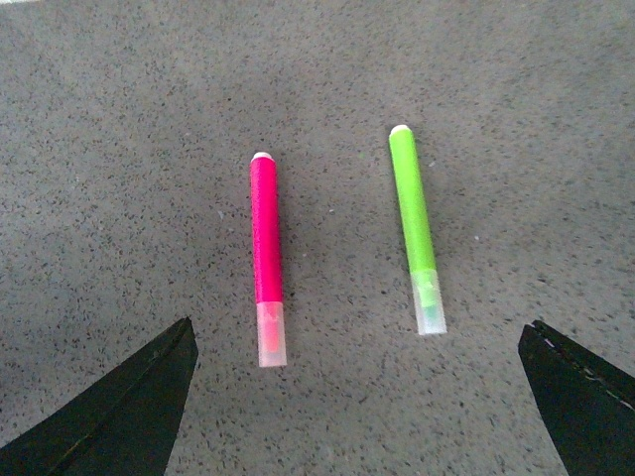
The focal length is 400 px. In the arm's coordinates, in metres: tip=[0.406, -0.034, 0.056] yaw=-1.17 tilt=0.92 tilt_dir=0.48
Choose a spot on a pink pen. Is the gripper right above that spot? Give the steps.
Pink pen: pixel (268, 268)
Spot straight below the gripper: (352, 370)
Offset right in the picture: about -0.047 m
Offset up in the picture: about 0.055 m
Picture right, in the arm's axes = (cos(yaw), sin(yaw)) = (cos(-1.17), sin(-1.17)) = (0.390, -0.921)
Picture up, in the arm's axes = (-sin(yaw), cos(yaw)) = (0.921, 0.390)
Move = offset right * picture right + offset up * picture up = -0.047 * (0.390, -0.921) + 0.055 * (0.921, 0.390) = (0.032, 0.065) m
New position = tip + move = (0.406, -0.034) + (0.032, 0.065) = (0.438, 0.031) m
Length of the move = sqrt(0.032^2 + 0.065^2) = 0.072 m
Lined up (within 0.02 m)? 0.072 >= 0.02, so no
